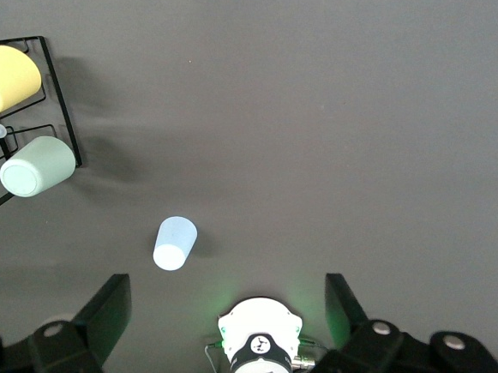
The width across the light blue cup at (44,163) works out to 7 cm.
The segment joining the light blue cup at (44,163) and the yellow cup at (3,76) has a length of 12 cm.
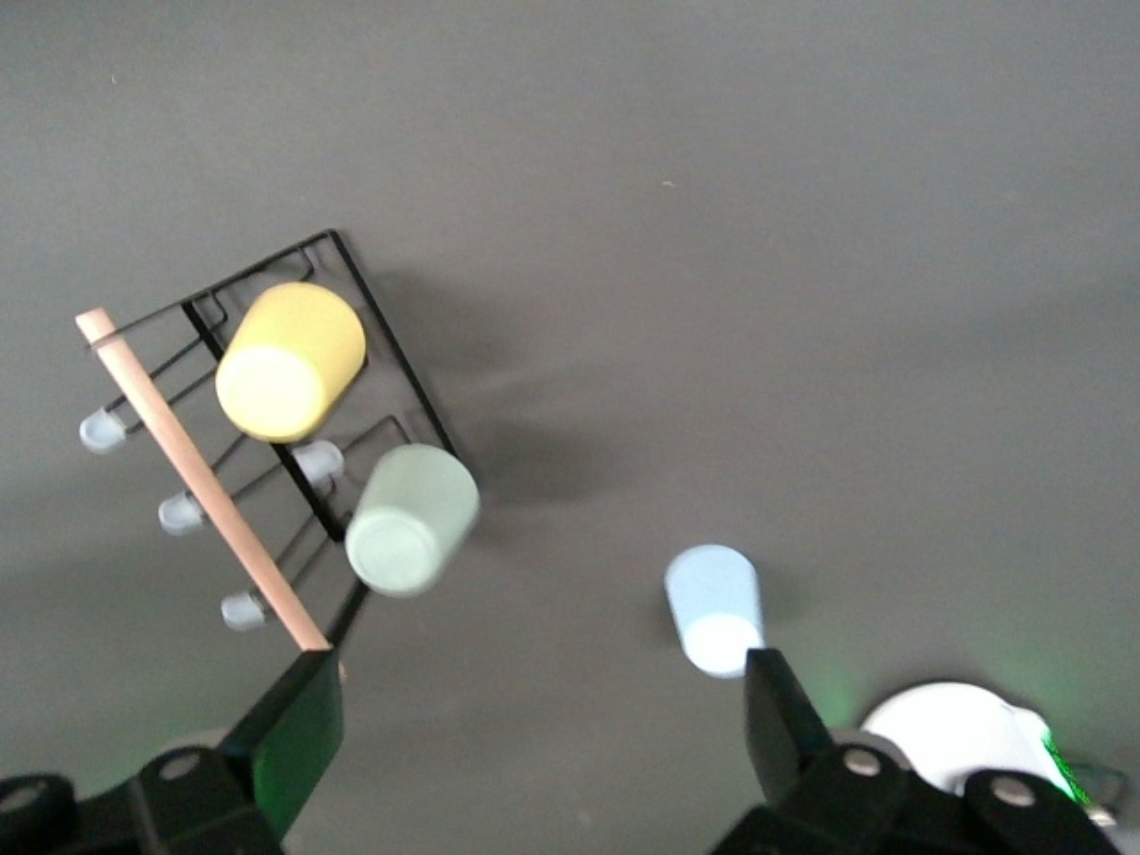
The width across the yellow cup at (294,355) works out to 6 cm.
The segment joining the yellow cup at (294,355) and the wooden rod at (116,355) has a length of 9 cm.
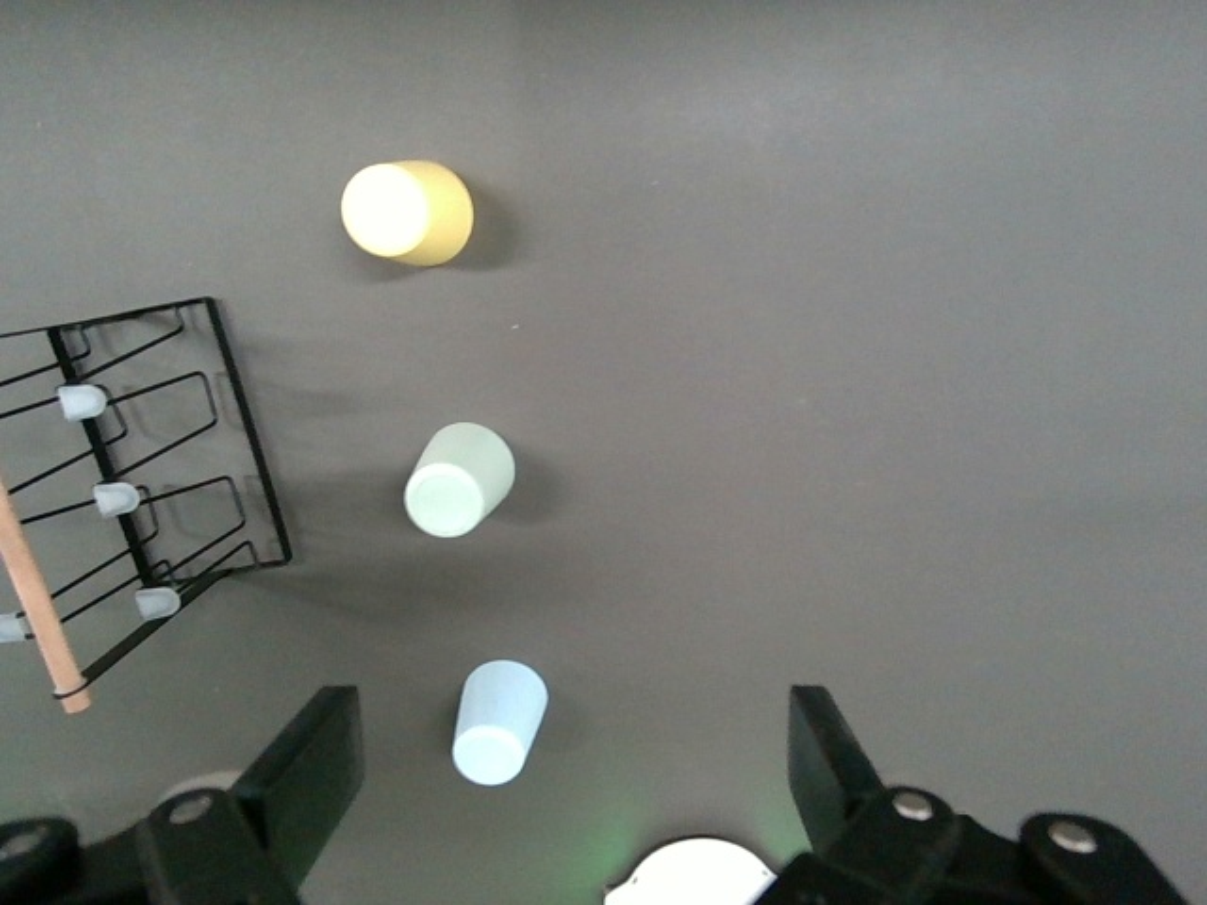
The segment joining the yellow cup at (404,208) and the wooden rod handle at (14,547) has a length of 31 cm.
